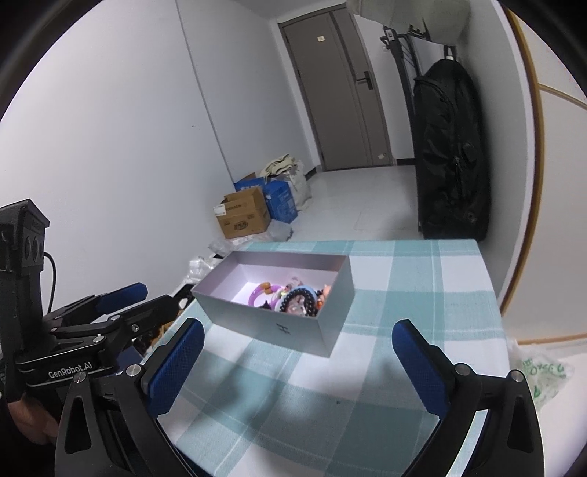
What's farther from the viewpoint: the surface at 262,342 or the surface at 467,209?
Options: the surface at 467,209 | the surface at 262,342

the surface at 467,209

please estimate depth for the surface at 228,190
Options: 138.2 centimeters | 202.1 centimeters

138.2 centimeters

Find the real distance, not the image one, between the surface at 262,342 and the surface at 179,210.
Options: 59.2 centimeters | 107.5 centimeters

107.5 centimeters

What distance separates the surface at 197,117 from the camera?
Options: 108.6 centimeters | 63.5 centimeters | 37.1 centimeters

108.6 centimeters

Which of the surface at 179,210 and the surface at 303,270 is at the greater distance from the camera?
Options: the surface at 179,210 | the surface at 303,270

the surface at 179,210

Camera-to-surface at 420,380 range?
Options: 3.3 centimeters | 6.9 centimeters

6.9 centimeters

